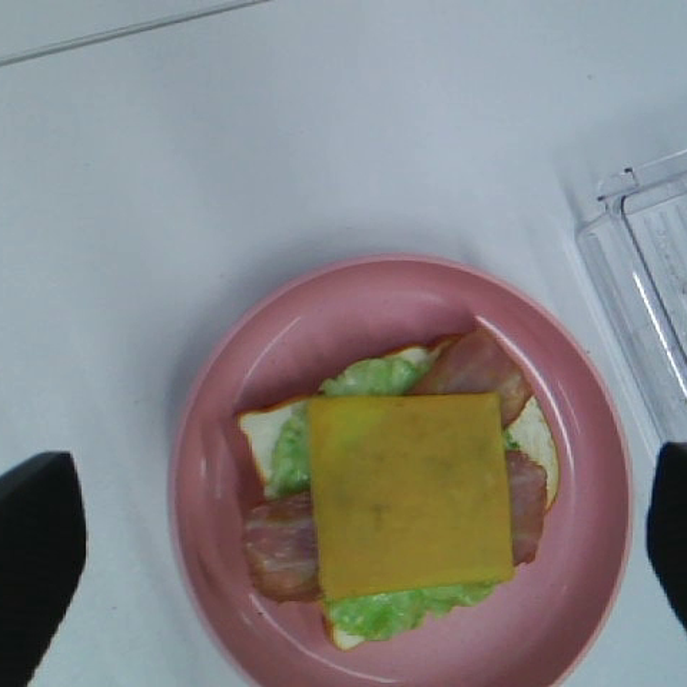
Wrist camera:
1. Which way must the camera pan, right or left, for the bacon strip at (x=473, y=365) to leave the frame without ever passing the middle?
left
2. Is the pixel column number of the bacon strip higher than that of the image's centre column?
yes
